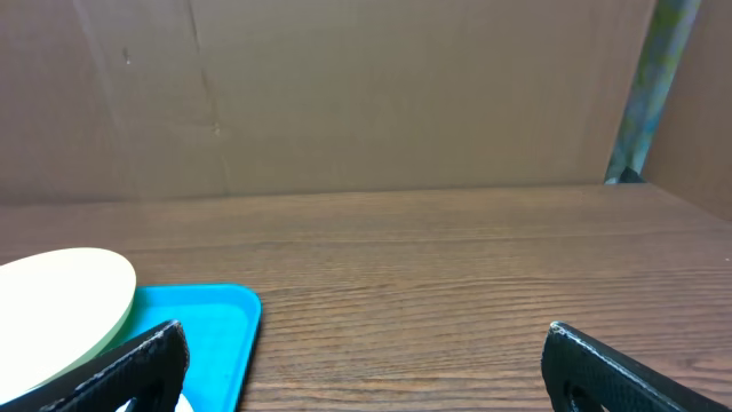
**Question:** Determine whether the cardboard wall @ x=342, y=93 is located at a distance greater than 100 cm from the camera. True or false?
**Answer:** false

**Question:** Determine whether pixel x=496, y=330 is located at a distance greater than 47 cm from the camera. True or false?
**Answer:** false

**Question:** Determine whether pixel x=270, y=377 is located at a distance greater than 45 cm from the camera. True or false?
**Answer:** false

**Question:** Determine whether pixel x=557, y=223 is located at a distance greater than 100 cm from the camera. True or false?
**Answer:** false

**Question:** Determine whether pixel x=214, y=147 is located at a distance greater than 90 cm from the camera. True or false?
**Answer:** false

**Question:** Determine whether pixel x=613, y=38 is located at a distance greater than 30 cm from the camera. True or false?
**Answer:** true

